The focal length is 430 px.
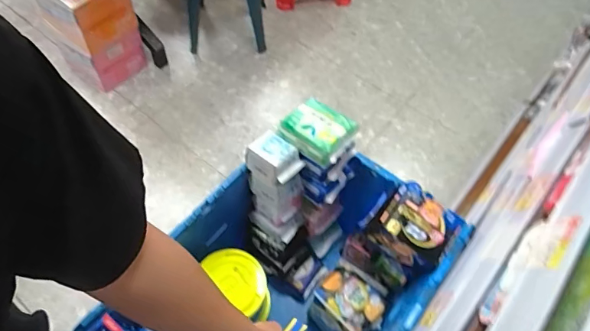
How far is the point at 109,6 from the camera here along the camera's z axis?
5.447 ft

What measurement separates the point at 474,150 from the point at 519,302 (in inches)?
65.97

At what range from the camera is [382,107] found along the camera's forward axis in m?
1.93

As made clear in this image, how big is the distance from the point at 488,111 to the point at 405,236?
1612 mm

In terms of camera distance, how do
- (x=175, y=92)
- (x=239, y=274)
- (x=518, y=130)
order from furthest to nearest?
1. (x=175, y=92)
2. (x=518, y=130)
3. (x=239, y=274)

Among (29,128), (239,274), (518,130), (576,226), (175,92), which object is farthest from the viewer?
(175,92)

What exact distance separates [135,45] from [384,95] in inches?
45.82

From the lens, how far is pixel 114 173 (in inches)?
15.02

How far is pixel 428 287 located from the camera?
2.435 ft

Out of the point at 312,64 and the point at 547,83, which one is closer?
the point at 547,83

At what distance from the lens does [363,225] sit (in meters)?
0.83

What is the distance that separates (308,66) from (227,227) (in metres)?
1.34

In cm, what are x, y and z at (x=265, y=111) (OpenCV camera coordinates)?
(-13.0, -23.7, 188.4)

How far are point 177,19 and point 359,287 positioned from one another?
182.9 cm

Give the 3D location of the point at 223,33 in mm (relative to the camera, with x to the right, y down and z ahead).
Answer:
(-362, -673, 2146)

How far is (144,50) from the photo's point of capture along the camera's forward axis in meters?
1.93

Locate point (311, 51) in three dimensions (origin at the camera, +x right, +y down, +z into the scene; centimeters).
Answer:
(8.3, -56.7, 212.2)

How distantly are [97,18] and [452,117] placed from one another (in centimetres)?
163.5

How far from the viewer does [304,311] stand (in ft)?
3.31

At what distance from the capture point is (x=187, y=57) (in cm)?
202.3

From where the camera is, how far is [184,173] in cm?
172.6

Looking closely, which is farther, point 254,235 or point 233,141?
point 233,141

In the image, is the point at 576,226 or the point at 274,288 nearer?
the point at 576,226
